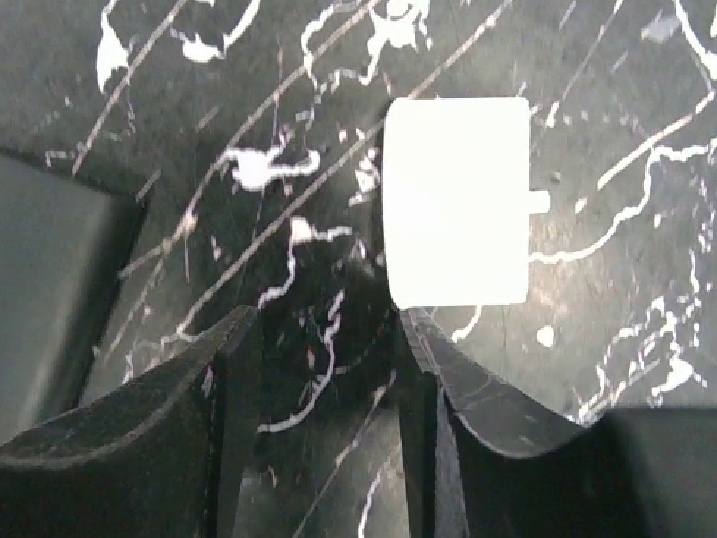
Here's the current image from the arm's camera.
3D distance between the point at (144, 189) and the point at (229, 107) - 2.8 cm
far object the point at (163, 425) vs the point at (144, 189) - The point at (144, 189)
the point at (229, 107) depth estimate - 14.6 cm
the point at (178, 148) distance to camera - 14.7 cm
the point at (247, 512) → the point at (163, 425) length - 9.3 cm
